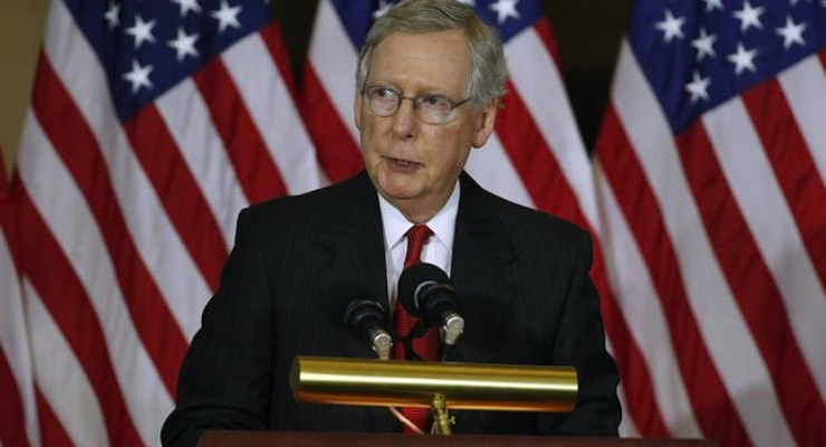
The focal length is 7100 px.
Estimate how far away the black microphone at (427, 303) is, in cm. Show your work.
Edges: (440, 268), (440, 344)
Real size across the view ~ 8.8 cm
Apparent size = 344 - 268 = 76 px
Depth = focal length * real size / apparent size = 7100 * 8.8 / 76 = 822.1 cm
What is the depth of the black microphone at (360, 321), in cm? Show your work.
Edges: (328, 290), (393, 346)
Real size across the view ~ 9.9 cm
Apparent size = sqrt((393 - 328)**2 + (346 - 290)**2) = 86 px
Depth = focal length * real size / apparent size = 7100 * 9.9 / 86 = 817.3 cm
